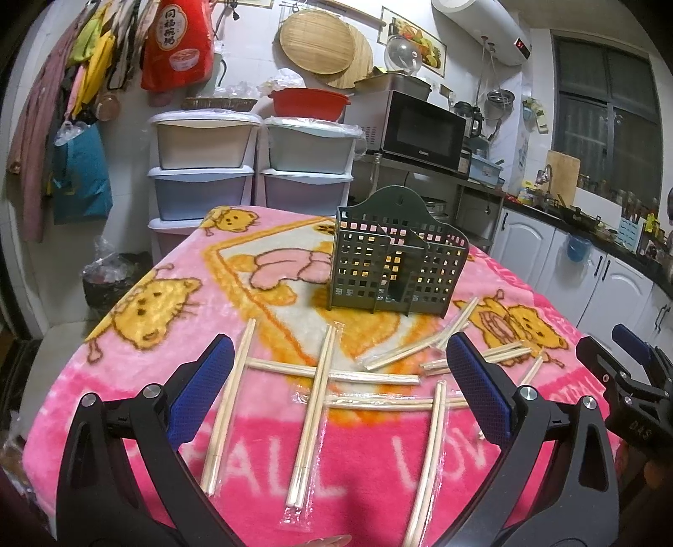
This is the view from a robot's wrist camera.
### Find which of the point at column 490, row 321 and the point at column 117, row 240 lies farther from the camera. Answer in a sentence.
I'd go with the point at column 117, row 240.

### The point at column 182, row 452 or the point at column 377, row 423, farther from camera? Answer in a sentence.
The point at column 377, row 423 is the more distant one.

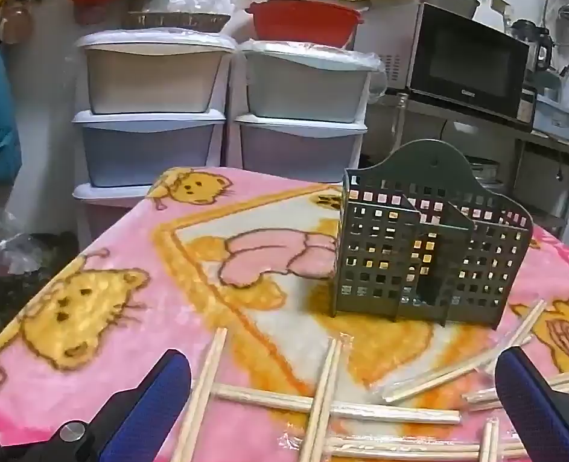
### Find which of the point at column 213, row 357 and the point at column 40, row 201 lies farther from the camera. Answer in a sentence.
I'd go with the point at column 40, row 201.

### The point at column 434, row 246 or the point at column 292, row 64, farther from camera? Answer in a sentence.
The point at column 292, row 64 is the more distant one.

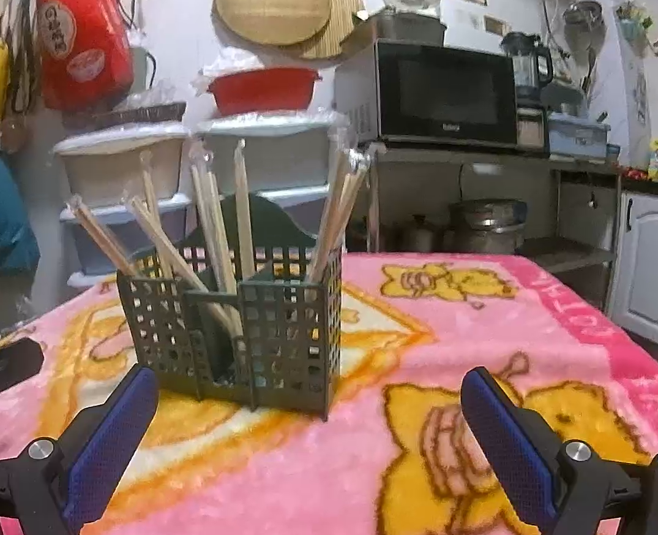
### Find which of the point at column 75, row 140 and the point at column 628, row 268 lies farther from the camera. Answer in a sentence.
I'd go with the point at column 628, row 268.

### The point at column 416, row 453 or the point at column 506, row 11, farther from camera? Answer in a sentence.
The point at column 506, row 11 is the more distant one.

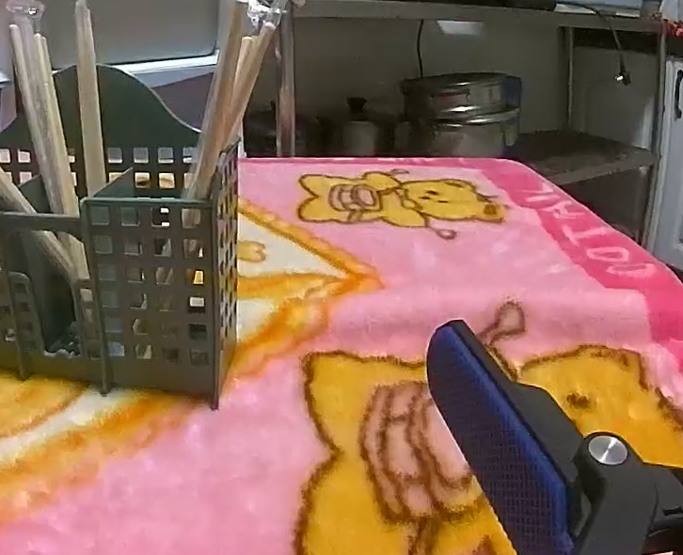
### Find which of the point at column 402, row 516 and the point at column 592, row 340 lies farther from the camera. Answer in a sentence.
I'd go with the point at column 592, row 340.

### The point at column 413, row 522 or the point at column 272, row 212, farther from camera? Answer in a sentence.
The point at column 272, row 212 is the more distant one.

